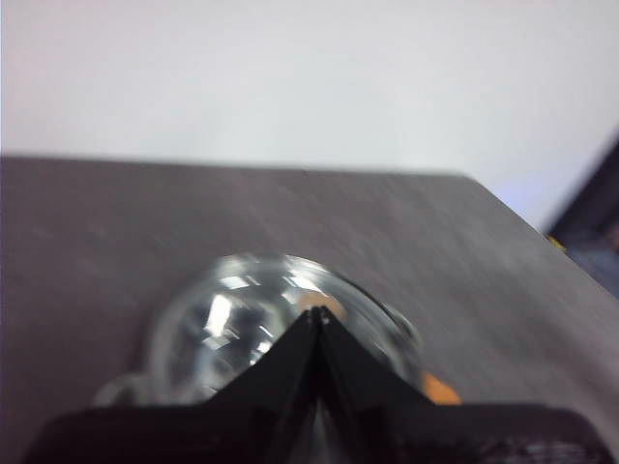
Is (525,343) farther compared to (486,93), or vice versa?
(486,93)

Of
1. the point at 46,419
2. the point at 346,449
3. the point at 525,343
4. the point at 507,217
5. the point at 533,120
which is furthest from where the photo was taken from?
the point at 533,120

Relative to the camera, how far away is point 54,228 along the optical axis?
0.585 meters

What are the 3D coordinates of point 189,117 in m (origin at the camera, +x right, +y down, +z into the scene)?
(-0.220, -0.199, 0.758)

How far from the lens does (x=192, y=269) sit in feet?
1.995

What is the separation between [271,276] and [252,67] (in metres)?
0.446

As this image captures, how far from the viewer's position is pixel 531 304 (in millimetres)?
810

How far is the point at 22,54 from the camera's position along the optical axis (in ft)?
1.940

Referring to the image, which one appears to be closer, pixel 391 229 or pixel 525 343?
pixel 525 343

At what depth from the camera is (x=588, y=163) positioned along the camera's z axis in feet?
4.833

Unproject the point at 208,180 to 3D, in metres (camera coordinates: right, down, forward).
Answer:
(-0.196, -0.095, 0.795)

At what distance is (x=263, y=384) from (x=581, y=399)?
734mm

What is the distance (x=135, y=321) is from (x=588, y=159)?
1499 mm

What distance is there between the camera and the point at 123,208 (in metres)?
0.660

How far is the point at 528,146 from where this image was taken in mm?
1266

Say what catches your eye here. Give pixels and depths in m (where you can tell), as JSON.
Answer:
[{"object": "potato", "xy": [440, 390]}, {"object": "lid", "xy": [256, 324], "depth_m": 0.444}]

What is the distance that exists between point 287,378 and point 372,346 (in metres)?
0.378

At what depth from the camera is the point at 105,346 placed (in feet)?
1.566
